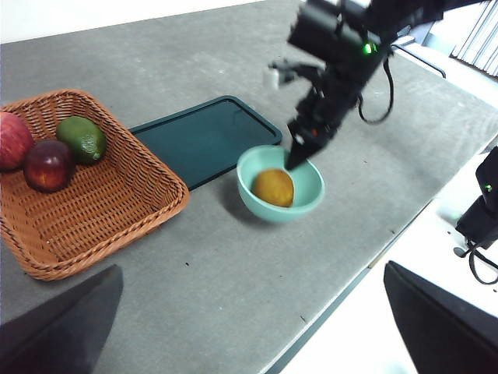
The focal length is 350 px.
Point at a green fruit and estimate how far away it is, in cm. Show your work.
Location: (82, 135)
Opposite edges: (67, 118), (99, 159)
Span in pixels = √((99 - 67)² + (159 - 118)²) = 52 px
Real span ≈ 7.2 cm
Distance from the camera = focal length × real span / span in pixels = 350 × 7.2 / 52 = 48.5 cm
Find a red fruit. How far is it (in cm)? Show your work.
Location: (16, 139)
Opposite edges: (17, 116), (17, 167)
Span in pixels = 167 - 116 = 51 px
Real span ≈ 6.6 cm
Distance from the camera = focal length × real span / span in pixels = 350 × 6.6 / 51 = 45.3 cm
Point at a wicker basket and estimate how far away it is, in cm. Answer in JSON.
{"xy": [117, 199], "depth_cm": 48.8}
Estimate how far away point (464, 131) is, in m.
0.806
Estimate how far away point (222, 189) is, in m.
0.548
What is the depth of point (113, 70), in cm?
71.3
